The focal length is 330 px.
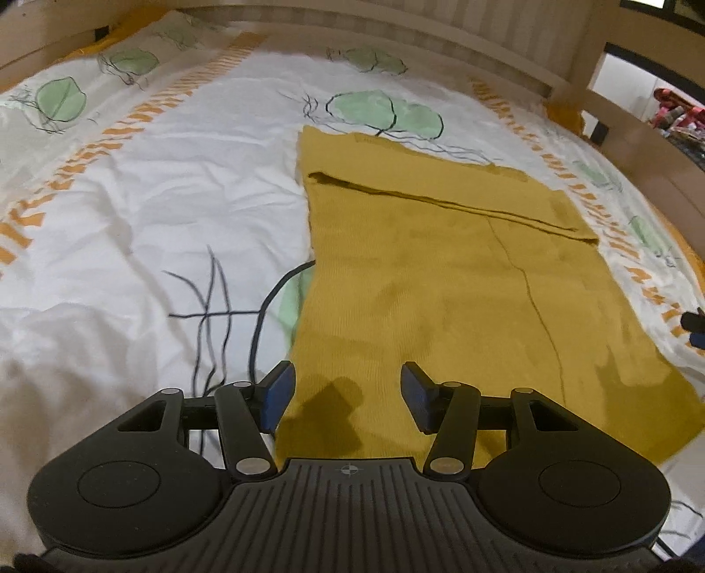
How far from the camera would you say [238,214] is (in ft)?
0.883

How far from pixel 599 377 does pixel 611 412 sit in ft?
0.116

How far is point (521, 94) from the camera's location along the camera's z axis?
1064mm

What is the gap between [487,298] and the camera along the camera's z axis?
0.257 metres

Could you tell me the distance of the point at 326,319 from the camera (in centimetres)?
20.9

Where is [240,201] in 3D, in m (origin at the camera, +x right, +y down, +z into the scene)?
(-0.099, -0.086, 0.285)

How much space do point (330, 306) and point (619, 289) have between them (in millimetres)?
379

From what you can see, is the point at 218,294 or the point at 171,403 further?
the point at 218,294

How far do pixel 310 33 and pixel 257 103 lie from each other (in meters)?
0.787

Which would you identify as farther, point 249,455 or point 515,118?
point 515,118

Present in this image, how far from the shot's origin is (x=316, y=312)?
0.694 feet

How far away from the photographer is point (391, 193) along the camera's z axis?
34.3 centimetres

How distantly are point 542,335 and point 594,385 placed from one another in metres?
0.068

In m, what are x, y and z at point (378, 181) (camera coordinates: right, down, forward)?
(0.034, -0.125, 0.347)

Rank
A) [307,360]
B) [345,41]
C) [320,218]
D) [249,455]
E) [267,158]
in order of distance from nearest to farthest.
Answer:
1. [249,455]
2. [307,360]
3. [320,218]
4. [267,158]
5. [345,41]

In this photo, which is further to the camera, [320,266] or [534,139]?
[534,139]

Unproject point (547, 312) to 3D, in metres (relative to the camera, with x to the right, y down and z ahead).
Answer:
(0.183, 0.017, 0.259)

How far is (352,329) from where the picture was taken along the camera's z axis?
8.22 inches

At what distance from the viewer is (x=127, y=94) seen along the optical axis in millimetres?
464

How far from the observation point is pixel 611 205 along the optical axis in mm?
571

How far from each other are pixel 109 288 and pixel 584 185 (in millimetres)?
838

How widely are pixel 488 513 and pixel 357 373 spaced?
14.3 cm

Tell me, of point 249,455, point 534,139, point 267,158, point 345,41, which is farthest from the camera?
point 345,41
